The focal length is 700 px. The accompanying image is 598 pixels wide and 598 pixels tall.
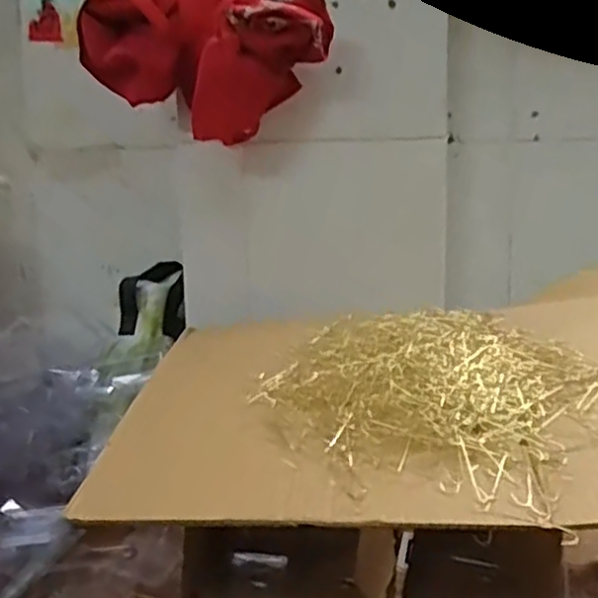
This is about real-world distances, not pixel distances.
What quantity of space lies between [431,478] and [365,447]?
0.207ft

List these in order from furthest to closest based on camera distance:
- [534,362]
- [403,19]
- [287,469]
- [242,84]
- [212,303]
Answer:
1. [212,303]
2. [403,19]
3. [242,84]
4. [534,362]
5. [287,469]

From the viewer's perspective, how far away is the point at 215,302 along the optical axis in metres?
0.957

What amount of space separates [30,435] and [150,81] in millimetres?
452

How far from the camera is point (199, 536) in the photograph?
663mm

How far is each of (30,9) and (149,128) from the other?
0.825 ft

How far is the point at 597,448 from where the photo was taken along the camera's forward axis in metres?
0.526

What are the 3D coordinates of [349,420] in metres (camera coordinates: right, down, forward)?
(0.042, 0.101, 0.586)

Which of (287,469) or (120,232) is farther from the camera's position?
(120,232)

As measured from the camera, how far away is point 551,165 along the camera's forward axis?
1032mm

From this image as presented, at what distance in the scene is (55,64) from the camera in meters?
1.022

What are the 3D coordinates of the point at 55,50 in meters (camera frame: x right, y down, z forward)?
(-0.355, -0.362, 1.017)

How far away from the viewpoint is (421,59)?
0.866 meters

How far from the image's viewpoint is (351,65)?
2.853ft

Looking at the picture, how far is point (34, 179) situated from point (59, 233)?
0.089 meters

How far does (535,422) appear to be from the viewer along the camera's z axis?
22.14 inches

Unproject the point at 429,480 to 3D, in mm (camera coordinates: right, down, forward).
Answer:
(95, 133, 513)

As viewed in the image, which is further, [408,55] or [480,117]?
[480,117]

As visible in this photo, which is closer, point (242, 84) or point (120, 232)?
point (242, 84)

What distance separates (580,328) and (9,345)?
703 millimetres

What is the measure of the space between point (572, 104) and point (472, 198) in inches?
7.71

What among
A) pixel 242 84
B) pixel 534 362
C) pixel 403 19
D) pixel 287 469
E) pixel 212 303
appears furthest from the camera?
pixel 212 303

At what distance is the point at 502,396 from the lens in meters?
0.589
